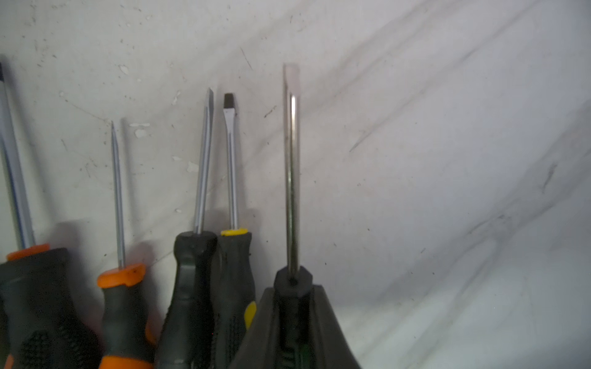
Find the depth of the spot at pixel [149, 273]. [inches] A rough figure will do. 5
Can you tell how far the spot at pixel [440, 185] is from the camera? [inches] A rough figure will do. 5
Tell me the distance from the viewpoint to the spot at pixel [344, 248]. [inches] A rough figure will do. 5
Find the distance between the spot at pixel [228, 204] and the camera. [inches] A rough figure will do. 5
Quick one: depth of the spot at pixel [358, 185]? [inches] A rough figure will do. 5
